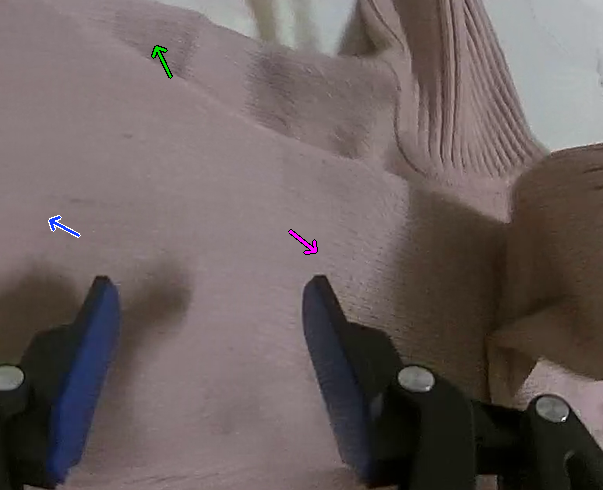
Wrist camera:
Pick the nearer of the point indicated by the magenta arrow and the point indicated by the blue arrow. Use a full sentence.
Between the point indicated by the magenta arrow and the point indicated by the blue arrow, the one closer to the camera is the point indicated by the blue arrow.

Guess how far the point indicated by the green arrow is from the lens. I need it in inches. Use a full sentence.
The camera is separated from the point indicated by the green arrow by 6 inches.

